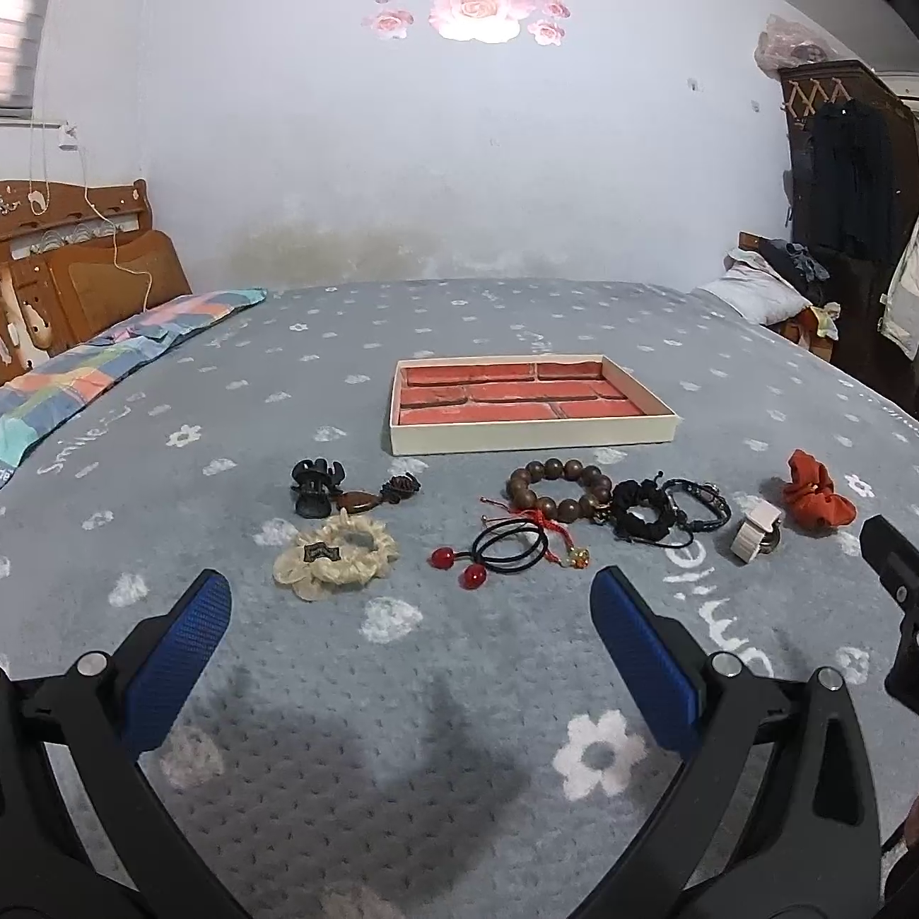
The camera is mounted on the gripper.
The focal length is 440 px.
If you stood in front of the camera facing into its lens, which hand would be on the side of the cream scrunchie at (315, 579): left or right?
right
Is a leftward sweep from the image centre the one that risks meeting the black scrunchie at (645, 493)?
no
Would pulling the cream scrunchie at (315, 579) toward the black scrunchie at (645, 493) mean dragging it to the right in the image?
yes
